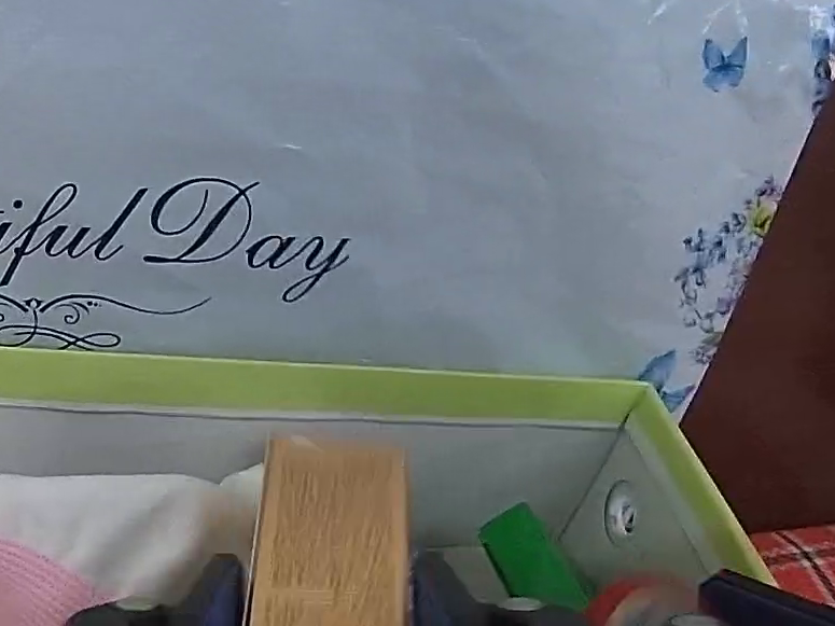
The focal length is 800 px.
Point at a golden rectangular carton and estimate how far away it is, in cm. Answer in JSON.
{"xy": [325, 596], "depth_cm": 13.1}
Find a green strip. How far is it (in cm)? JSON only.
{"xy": [524, 552], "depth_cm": 25.1}
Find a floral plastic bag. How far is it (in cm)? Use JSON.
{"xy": [124, 77], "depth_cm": 18.0}
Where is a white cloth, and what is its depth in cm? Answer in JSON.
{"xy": [83, 520], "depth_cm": 16.1}
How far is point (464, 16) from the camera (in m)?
0.19
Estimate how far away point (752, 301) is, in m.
0.27
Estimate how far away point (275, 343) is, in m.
0.24
